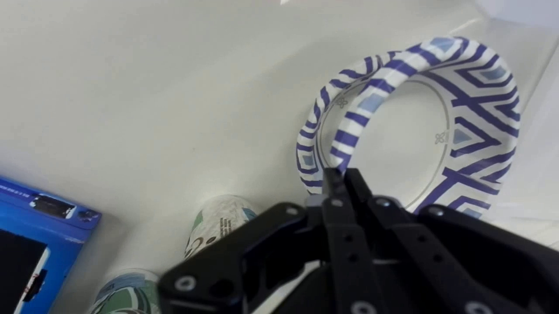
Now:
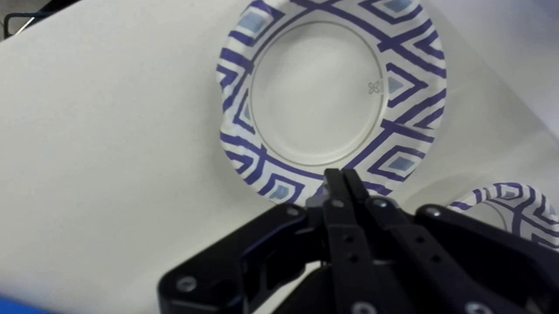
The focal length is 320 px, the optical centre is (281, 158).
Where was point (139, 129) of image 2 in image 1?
out of view
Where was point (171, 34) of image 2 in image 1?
out of view
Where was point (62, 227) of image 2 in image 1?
out of view
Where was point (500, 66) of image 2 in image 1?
out of view
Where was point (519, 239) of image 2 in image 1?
on the gripper
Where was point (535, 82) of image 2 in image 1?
out of view
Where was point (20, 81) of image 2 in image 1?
out of view
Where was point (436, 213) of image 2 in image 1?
on the gripper
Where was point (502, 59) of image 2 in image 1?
out of view
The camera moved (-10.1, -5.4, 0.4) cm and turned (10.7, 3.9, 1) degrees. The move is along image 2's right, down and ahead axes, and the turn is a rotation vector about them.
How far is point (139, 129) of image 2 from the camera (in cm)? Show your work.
Match in image 1: out of view, so can't triangulate
Depth ≈ 20.5 cm
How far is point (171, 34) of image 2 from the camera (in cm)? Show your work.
Match in image 1: out of view, so can't triangulate
Depth ≈ 19.4 cm
